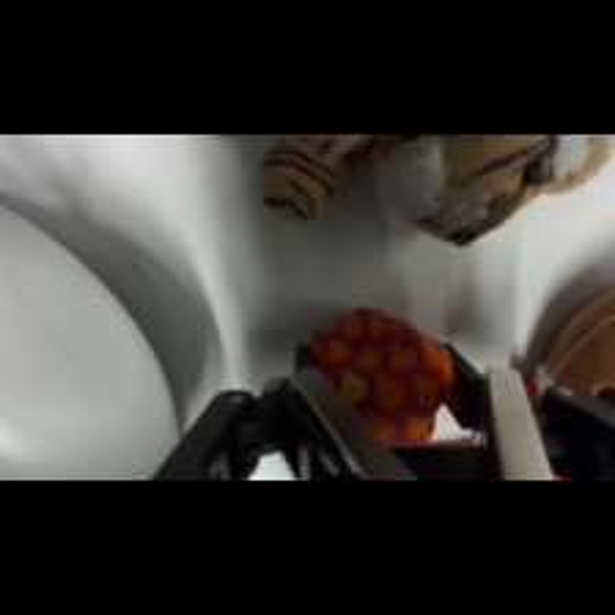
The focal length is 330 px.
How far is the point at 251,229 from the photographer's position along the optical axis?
0.155 meters

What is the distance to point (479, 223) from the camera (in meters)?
0.114

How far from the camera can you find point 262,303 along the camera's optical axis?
6.53 inches

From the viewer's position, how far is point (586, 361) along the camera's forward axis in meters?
0.143

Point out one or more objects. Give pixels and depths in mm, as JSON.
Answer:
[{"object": "pale bowl wall", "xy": [70, 358], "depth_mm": 171}, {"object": "red ball", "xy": [380, 383], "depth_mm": 119}]

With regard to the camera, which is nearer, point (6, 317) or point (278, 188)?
point (278, 188)

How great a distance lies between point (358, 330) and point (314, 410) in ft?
0.162

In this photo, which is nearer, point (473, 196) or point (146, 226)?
point (473, 196)

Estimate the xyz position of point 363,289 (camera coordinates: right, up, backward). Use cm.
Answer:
(2.7, 1.1, -16.5)

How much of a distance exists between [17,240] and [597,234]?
26.8cm

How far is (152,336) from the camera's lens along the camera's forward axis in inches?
4.54

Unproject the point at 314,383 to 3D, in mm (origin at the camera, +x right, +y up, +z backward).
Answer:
(2, -22, -103)

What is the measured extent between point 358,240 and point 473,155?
0.064 m

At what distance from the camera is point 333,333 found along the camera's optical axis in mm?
139

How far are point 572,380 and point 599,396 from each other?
1.2 centimetres

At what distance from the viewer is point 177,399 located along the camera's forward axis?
12.2 centimetres

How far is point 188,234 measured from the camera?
15.5 cm

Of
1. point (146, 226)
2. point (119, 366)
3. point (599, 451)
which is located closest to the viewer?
point (599, 451)
